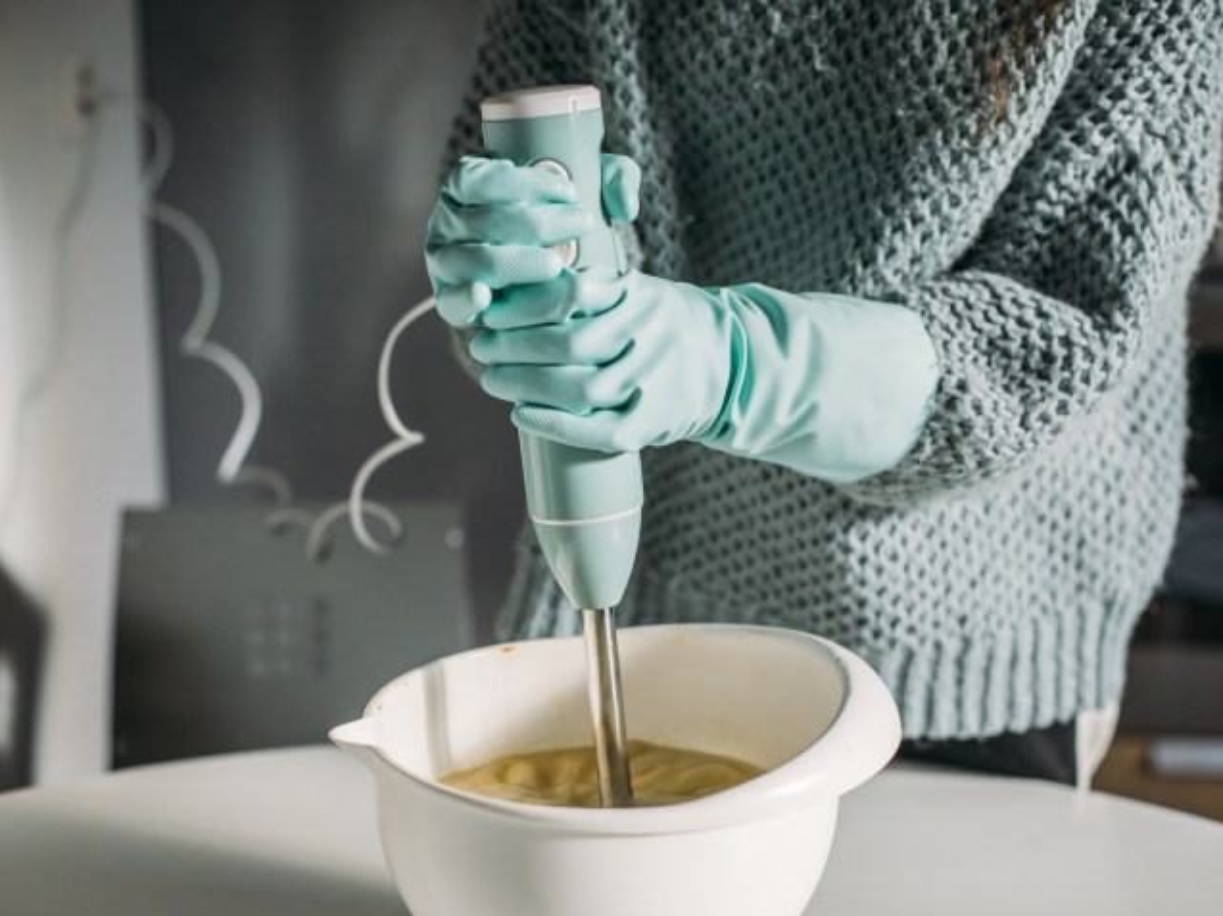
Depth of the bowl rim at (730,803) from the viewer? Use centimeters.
It's roughly 84.9 centimeters from the lens.
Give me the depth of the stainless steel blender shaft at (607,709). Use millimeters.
Roughly 962 millimeters.
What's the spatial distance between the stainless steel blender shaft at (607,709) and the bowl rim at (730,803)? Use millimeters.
They're about 125 millimeters apart.
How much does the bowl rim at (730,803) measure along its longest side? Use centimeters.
My estimate is 21.4 centimeters.
